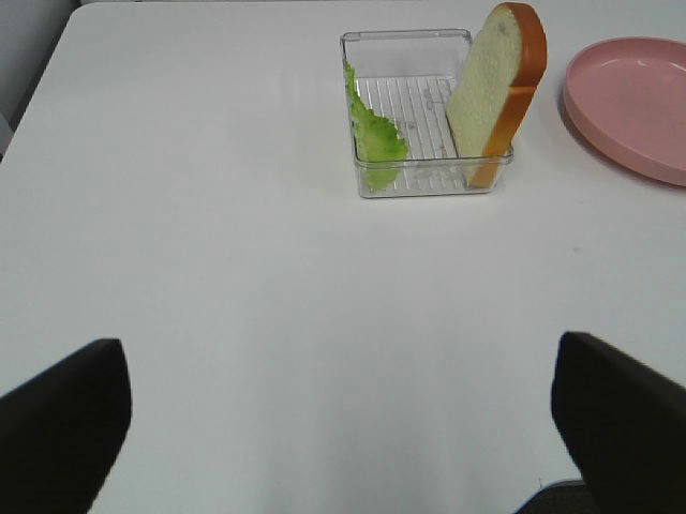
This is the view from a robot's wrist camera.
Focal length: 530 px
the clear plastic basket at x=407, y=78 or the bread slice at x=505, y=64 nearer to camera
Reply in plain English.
The closer one is the bread slice.
